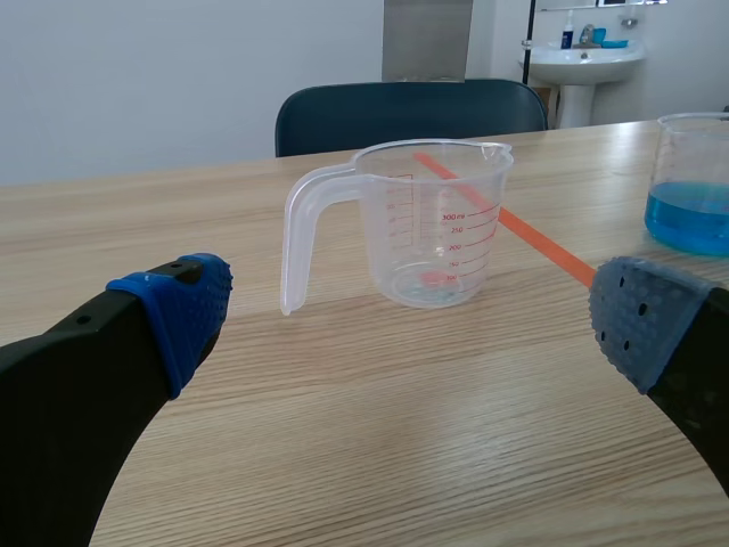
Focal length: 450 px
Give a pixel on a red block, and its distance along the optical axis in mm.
Not visible.

